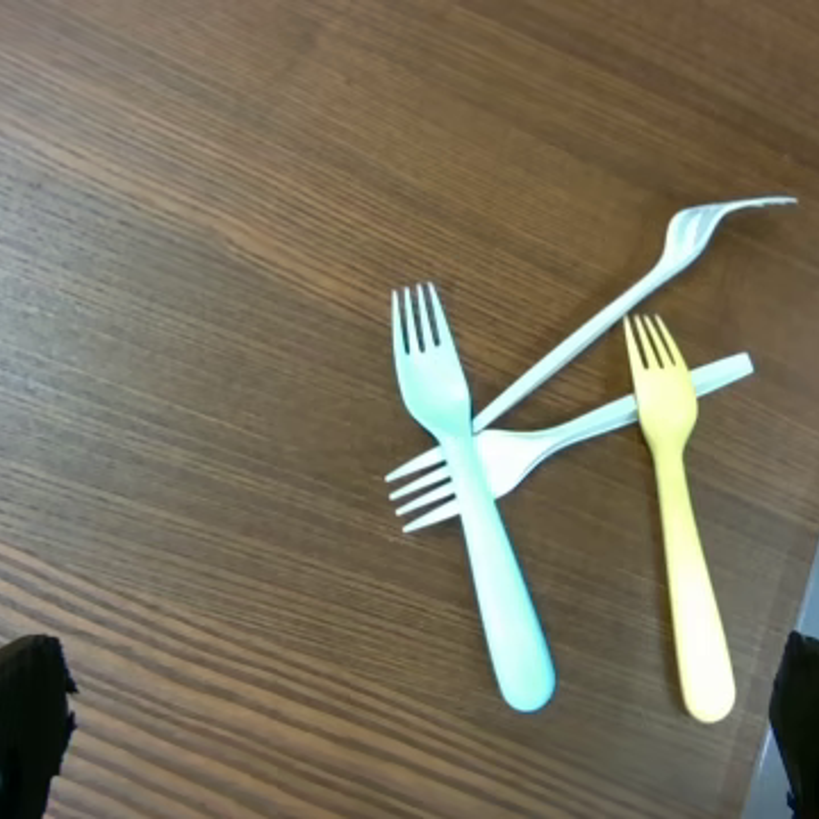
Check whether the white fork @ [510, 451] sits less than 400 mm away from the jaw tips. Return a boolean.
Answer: True
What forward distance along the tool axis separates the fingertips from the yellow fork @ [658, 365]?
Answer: 200 mm.
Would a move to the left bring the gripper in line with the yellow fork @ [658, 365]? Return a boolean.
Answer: False
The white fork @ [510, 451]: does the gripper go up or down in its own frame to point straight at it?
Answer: Down.
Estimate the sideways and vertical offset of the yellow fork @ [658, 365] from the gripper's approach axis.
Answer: Right 93 mm, down 40 mm.
